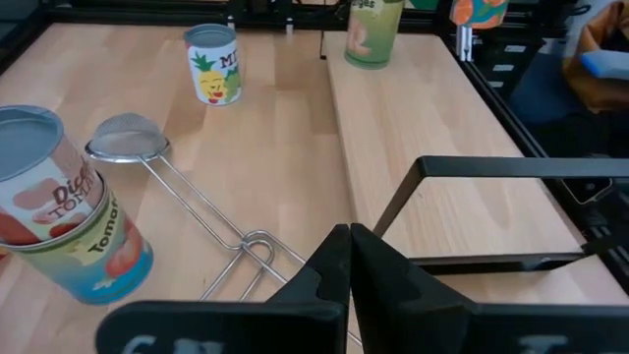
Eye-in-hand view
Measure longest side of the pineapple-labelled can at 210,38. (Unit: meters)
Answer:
about 0.100 meters
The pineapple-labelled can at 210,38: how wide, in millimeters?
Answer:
about 60 millimeters
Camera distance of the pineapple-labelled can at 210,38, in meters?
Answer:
about 0.395 meters
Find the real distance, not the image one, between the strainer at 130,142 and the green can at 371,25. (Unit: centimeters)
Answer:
about 31.9 centimeters
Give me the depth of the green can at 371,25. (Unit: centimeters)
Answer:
about 40.3 centimeters
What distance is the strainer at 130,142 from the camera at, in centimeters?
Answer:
about 34.3 centimeters
